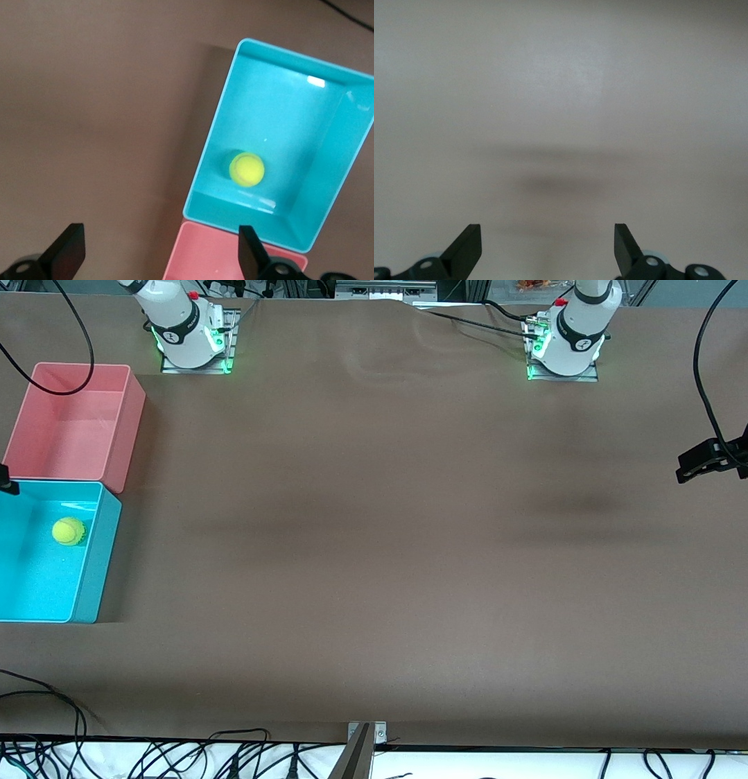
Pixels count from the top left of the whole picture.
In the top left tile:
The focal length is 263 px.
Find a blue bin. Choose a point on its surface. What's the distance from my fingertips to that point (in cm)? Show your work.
Where the fingertips would meet: at (163, 230), depth ≈ 16.4 cm
Blue bin: at (342, 168), depth ≈ 44.0 cm
Ahead = object depth - fingertip depth = 44.0 - 16.4 = 27.6 cm
Right of the fingertips ≈ 28.4 cm
Down from the fingertips ≈ -0.5 cm
Straight-line distance = √(ahead² + right² + down²) = √(27.6² + 28.4² + (-0.5)²) = 39.6 cm
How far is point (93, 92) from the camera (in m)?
0.531
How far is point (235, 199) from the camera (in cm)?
56.3
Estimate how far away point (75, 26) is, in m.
0.503
